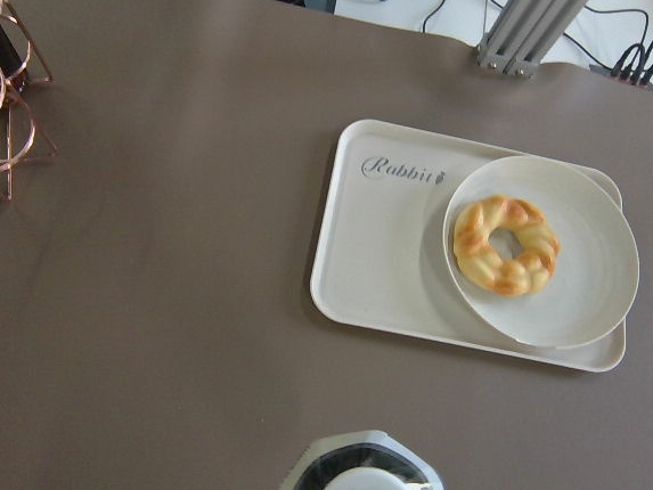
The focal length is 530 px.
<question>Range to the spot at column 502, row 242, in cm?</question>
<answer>52.8</answer>
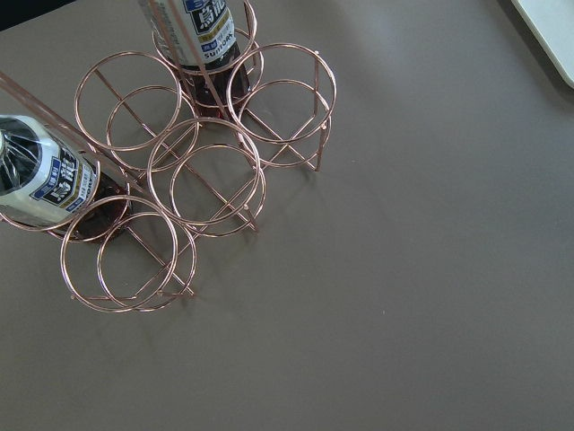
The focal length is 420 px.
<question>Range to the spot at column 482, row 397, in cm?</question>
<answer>38.5</answer>
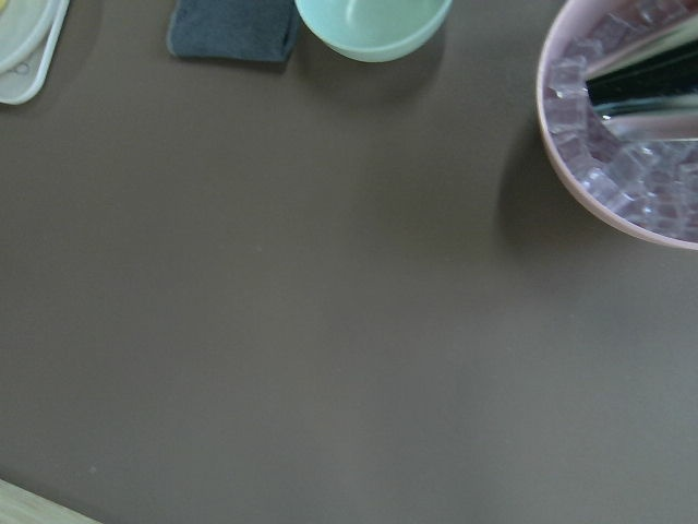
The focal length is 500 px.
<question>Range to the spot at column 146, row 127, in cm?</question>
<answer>48.0</answer>
